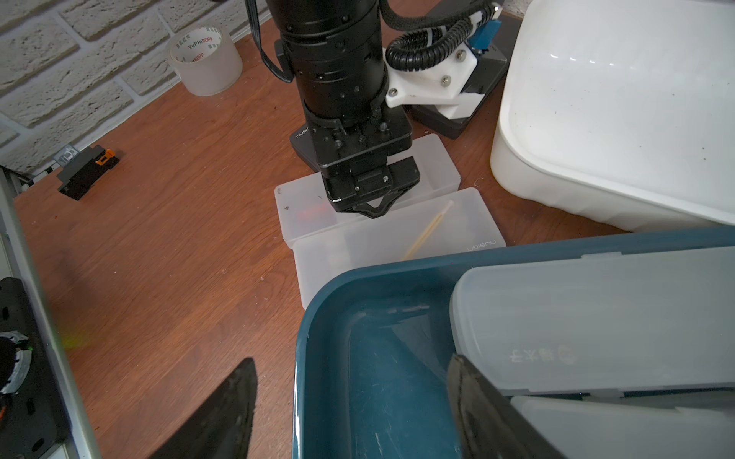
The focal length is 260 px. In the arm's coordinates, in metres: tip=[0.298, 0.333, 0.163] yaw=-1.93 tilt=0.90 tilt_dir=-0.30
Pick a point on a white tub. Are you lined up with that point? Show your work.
White tub: at (613, 145)
Where the gripper would land if it went straight down: (369, 362)
Error right in the image ≈ 0.273 m
Error up in the image ≈ 0.202 m
Image right, in the arm's axes = (cos(yaw), sin(yaw)) = (cos(-1.93), sin(-1.93)) = (-0.352, -0.936)
Image up, in the arm's axes = (-sin(yaw), cos(yaw)) = (0.936, -0.352)
Move = error right · image right + error up · image up = 0.273 · (-0.352, -0.936) + 0.202 · (0.936, -0.352) = (0.093, -0.327) m
Target = tip + move = (0.298, 0.333) + (0.093, -0.327) = (0.391, 0.006) m
Distance to move = √(0.093² + (-0.327)²) = 0.340 m
Lined up (within 0.02 m)? 0.340 ≥ 0.02, so no
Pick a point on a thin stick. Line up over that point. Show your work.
Thin stick: at (440, 215)
Where the gripper would land if it went straight down: (369, 362)
Error right in the image ≈ 0.074 m
Error up in the image ≈ 0.126 m
Image right, in the arm's axes = (cos(yaw), sin(yaw)) = (cos(-1.93), sin(-1.93)) = (-0.352, -0.936)
Image up, in the arm's axes = (-sin(yaw), cos(yaw)) = (0.936, -0.352)
Move = error right · image right + error up · image up = 0.074 · (-0.352, -0.936) + 0.126 · (0.936, -0.352) = (0.092, -0.114) m
Target = tip + move = (0.298, 0.333) + (0.092, -0.114) = (0.390, 0.219) m
Distance to move = √(0.092² + (-0.114)²) = 0.146 m
Lined up before moving (within 0.02 m)? 0.146 ≥ 0.02, so no
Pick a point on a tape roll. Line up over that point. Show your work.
Tape roll: at (205, 59)
Where the gripper would land if it went straight down: (369, 362)
Error right in the image ≈ -0.228 m
Error up in the image ≈ 0.363 m
Image right, in the arm's axes = (cos(yaw), sin(yaw)) = (cos(-1.93), sin(-1.93)) = (-0.352, -0.936)
Image up, in the arm's axes = (-sin(yaw), cos(yaw)) = (0.936, -0.352)
Move = error right · image right + error up · image up = -0.228 · (-0.352, -0.936) + 0.363 · (0.936, -0.352) = (0.420, 0.086) m
Target = tip + move = (0.298, 0.333) + (0.420, 0.086) = (0.718, 0.419) m
Distance to move = √(0.420² + 0.086²) = 0.429 m
Lined up before moving (within 0.02 m)? 0.429 ≥ 0.02, so no
